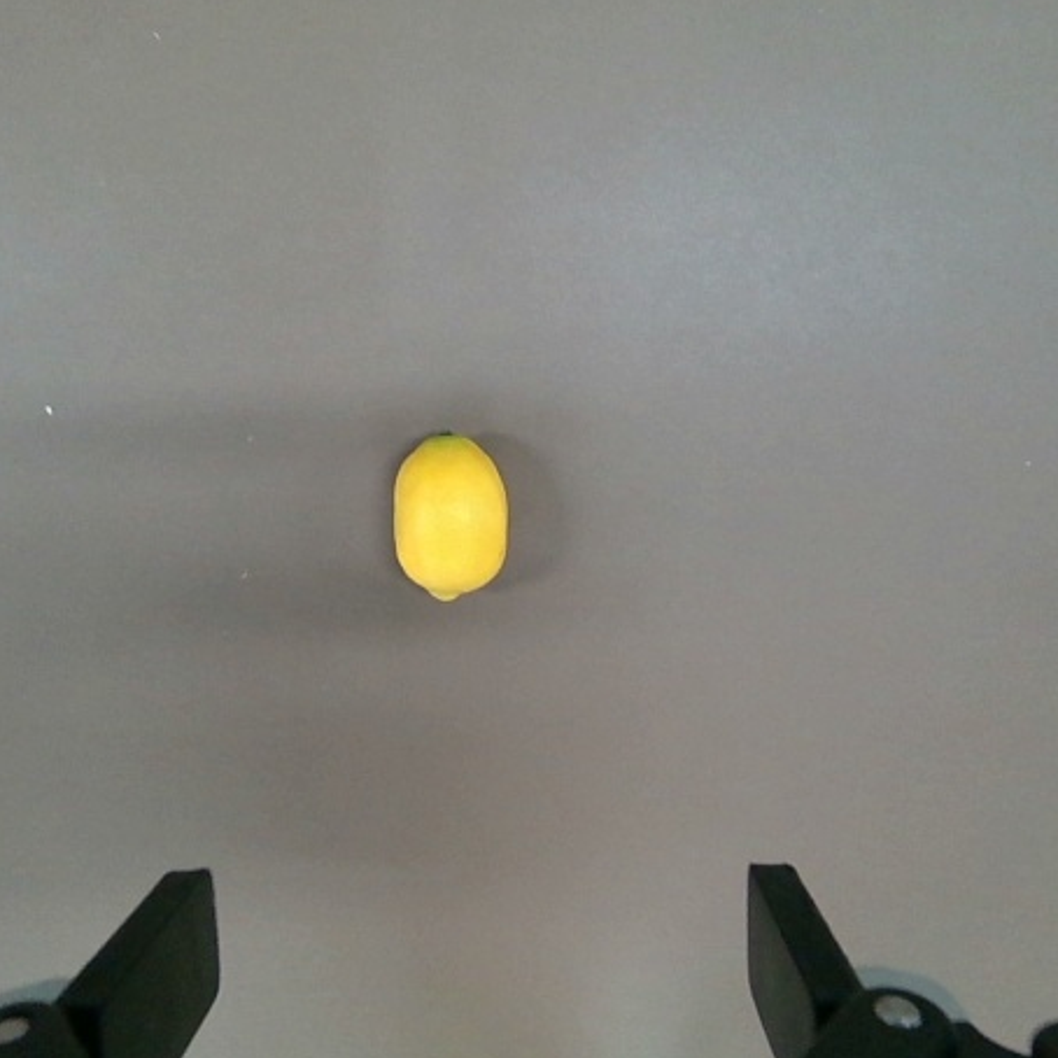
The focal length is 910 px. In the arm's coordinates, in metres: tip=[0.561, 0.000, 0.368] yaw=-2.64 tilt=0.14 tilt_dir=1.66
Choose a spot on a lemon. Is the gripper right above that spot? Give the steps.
Lemon: at (450, 490)
Where the gripper would land: (552, 500)
Offset right in the image ≈ -0.051 m
Offset up in the image ≈ 0.015 m
Image right, in the arm's axes = (cos(yaw), sin(yaw)) = (cos(-2.64), sin(-2.64)) = (-0.877, -0.481)
Image up, in the arm's axes = (-sin(yaw), cos(yaw)) = (0.481, -0.877)
Move = offset right · image right + offset up · image up = -0.051 · (-0.877, -0.481) + 0.015 · (0.481, -0.877) = (0.052, 0.011) m
Target = tip + move = (0.561, 0.000) + (0.052, 0.011) = (0.613, 0.011) m
Length of the move = √(0.052² + 0.011²) = 0.053 m
Lined up (within 0.02 m)? 0.053 ≥ 0.02, so no
